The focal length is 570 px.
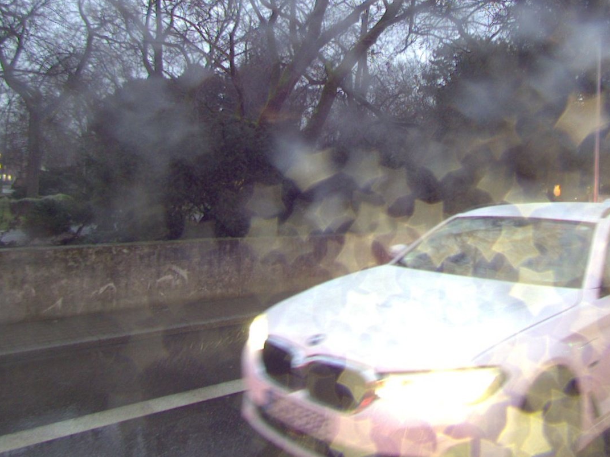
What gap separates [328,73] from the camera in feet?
39.3

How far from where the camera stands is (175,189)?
8743mm

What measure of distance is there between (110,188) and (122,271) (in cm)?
219

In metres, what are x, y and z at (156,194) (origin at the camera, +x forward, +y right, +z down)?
(8.69, -2.26, -0.51)

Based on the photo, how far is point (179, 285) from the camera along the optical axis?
7317 millimetres

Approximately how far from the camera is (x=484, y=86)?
1424 centimetres

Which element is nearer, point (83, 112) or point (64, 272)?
point (64, 272)

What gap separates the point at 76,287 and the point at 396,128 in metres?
18.3

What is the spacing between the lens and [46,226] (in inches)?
457

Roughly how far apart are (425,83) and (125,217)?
15.9m

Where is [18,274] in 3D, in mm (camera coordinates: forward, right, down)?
(6116, -3037, 462)

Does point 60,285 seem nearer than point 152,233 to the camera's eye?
Yes

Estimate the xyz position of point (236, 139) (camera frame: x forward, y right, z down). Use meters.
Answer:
(9.46, -1.15, -1.44)

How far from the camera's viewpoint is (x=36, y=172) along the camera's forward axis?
35907 mm

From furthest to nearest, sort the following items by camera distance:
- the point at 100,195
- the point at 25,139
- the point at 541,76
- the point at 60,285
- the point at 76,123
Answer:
the point at 25,139 > the point at 76,123 > the point at 541,76 > the point at 100,195 > the point at 60,285

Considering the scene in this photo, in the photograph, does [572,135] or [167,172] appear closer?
[167,172]

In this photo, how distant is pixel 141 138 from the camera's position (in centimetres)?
935

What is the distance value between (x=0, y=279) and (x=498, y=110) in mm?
11986

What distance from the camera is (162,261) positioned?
716cm

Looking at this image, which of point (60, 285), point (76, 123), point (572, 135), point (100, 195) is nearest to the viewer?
point (60, 285)

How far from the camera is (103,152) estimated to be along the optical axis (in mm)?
8409

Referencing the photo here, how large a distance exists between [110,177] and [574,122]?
1516 centimetres

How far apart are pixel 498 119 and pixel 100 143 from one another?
963 centimetres
